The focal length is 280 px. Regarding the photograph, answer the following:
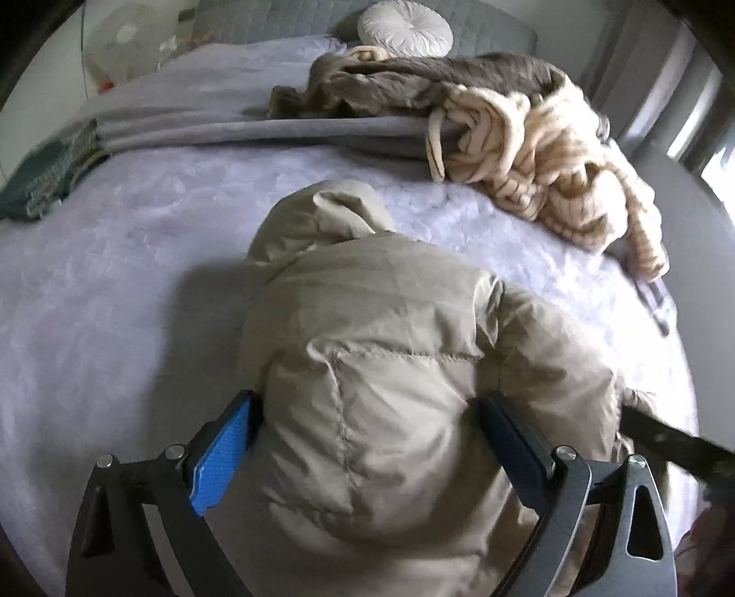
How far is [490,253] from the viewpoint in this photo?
0.29 meters

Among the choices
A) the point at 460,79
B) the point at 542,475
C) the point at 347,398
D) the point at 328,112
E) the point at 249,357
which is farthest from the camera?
the point at 328,112

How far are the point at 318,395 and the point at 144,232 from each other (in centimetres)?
26.3

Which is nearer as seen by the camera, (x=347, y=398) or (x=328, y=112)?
(x=347, y=398)

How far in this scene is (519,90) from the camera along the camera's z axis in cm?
25.8

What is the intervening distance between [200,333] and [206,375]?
0.107 ft

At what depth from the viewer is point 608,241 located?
32.2cm

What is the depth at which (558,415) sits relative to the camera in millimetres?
87

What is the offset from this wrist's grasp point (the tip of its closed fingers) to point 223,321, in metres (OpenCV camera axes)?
(-0.106, -0.029, 0.056)

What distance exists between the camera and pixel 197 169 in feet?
0.89

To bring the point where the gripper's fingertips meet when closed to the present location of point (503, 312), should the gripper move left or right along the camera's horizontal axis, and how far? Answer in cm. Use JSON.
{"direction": "right", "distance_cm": 5.6}

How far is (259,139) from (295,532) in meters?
0.43

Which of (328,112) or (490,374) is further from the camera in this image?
(328,112)

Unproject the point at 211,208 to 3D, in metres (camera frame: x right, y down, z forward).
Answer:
(-0.160, -0.105, 0.240)

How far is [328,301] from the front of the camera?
0.10 m

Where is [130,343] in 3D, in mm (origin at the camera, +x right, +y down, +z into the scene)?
(-183, 23, 158)

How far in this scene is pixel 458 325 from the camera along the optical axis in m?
0.10

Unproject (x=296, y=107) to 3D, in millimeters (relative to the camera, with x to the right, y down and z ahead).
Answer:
(-102, -283, 306)

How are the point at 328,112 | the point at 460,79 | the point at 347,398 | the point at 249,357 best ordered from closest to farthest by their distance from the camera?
the point at 347,398 → the point at 249,357 → the point at 460,79 → the point at 328,112

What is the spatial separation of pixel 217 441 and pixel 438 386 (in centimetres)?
7.6

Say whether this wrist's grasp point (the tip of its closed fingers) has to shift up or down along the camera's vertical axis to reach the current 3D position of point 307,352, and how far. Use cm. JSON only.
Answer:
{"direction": "up", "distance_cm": 2.2}

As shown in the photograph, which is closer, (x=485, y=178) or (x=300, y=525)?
(x=300, y=525)

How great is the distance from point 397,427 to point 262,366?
5.7 cm

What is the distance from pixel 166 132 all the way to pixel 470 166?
17.80 inches

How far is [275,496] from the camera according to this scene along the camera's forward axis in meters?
0.08

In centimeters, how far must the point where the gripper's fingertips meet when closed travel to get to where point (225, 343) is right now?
11.2

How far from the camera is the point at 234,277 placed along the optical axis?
0.678 ft
